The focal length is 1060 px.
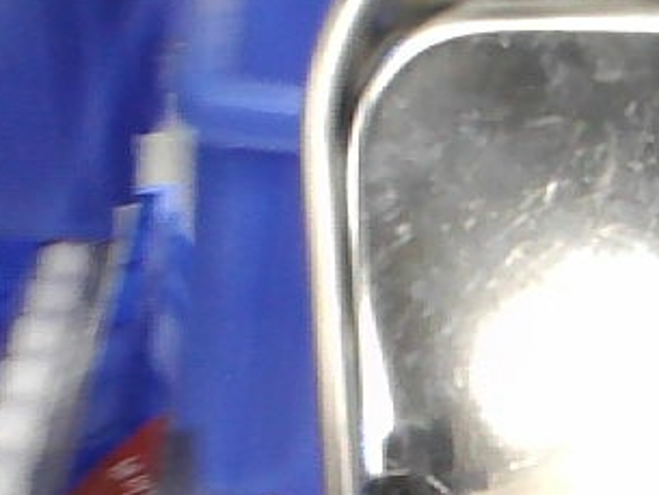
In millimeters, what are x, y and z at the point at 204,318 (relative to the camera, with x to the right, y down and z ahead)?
(-44, 25, 377)

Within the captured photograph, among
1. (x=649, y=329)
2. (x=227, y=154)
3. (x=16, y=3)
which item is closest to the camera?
(x=649, y=329)

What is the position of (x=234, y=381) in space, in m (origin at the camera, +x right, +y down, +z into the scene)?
(-0.035, 0.050, 0.393)

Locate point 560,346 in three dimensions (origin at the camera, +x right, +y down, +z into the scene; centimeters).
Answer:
(3.6, 1.6, 16.7)

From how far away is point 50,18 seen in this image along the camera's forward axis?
0.559m

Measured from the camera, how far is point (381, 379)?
0.519 ft

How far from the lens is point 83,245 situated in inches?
25.90

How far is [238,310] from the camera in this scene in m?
0.374

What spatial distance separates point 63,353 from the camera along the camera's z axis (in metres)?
0.599

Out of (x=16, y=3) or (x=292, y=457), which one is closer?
(x=292, y=457)

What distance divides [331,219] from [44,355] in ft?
1.624

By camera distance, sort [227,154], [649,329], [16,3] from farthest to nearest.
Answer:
1. [16,3]
2. [227,154]
3. [649,329]

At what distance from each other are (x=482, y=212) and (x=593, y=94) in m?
0.025

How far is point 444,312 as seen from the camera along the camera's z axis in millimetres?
162

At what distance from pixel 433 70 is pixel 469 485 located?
0.063 m

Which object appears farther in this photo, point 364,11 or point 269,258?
point 269,258

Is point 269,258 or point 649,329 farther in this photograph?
point 269,258

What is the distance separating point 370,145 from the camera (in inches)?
6.35

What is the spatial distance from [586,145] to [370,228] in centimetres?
3.6

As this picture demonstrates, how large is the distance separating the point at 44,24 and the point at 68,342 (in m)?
0.176

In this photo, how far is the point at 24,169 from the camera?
1.984 feet

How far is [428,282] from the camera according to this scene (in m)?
0.163
